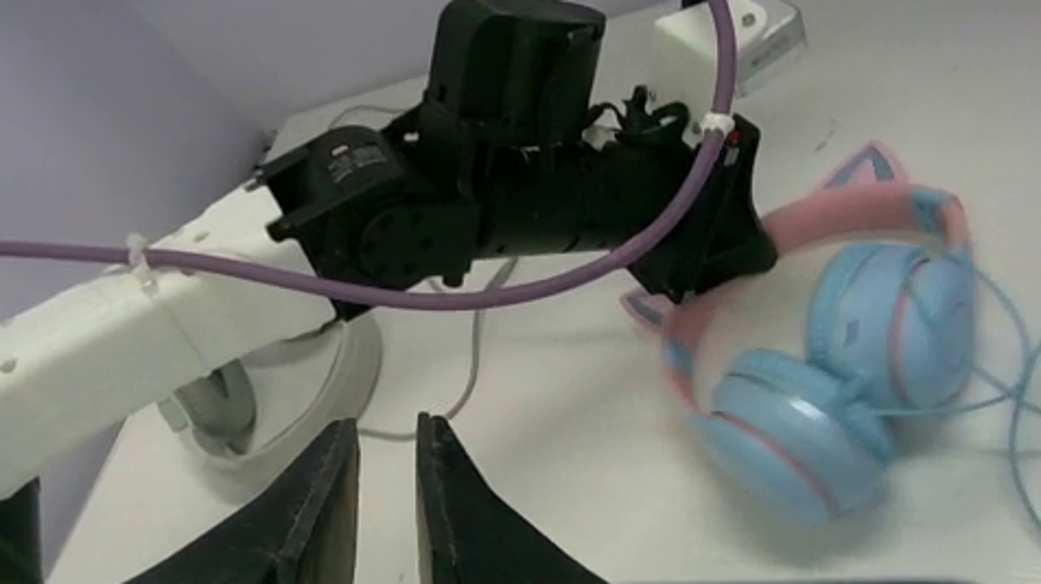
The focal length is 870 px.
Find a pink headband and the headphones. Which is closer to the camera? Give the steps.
Pink headband: pixel (867, 195), depth ≈ 47.2 cm
Headphones: pixel (799, 434), depth ≈ 36.7 cm
Depths: 36.7 < 47.2
Closer to the camera: headphones
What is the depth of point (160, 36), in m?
1.000
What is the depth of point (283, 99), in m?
1.026
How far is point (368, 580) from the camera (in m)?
0.570
